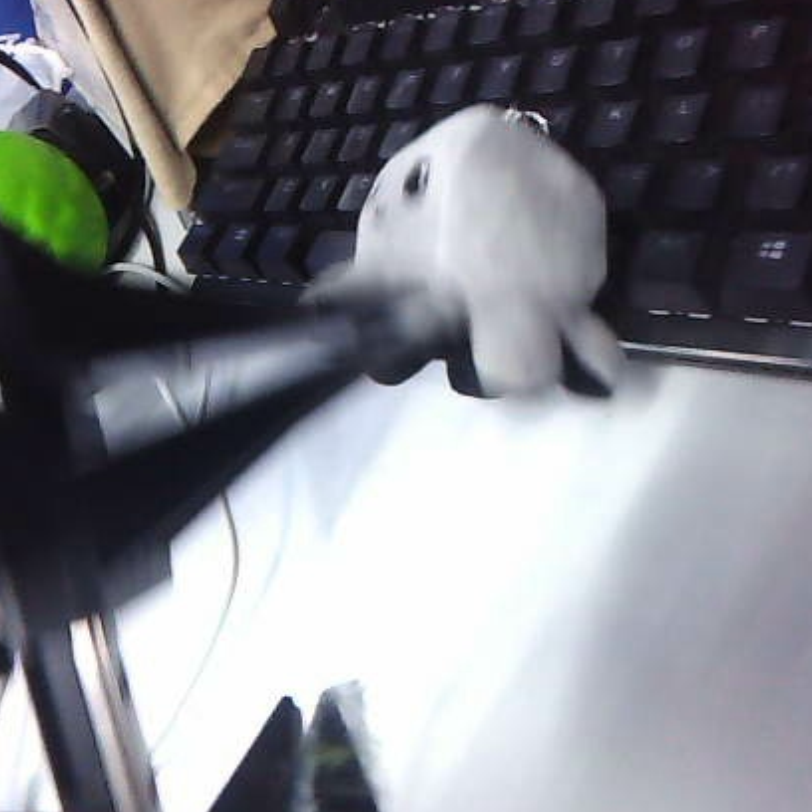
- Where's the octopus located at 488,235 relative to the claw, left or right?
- Hmm, right.
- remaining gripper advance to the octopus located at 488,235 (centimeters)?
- Approx. 11.7 centimeters.
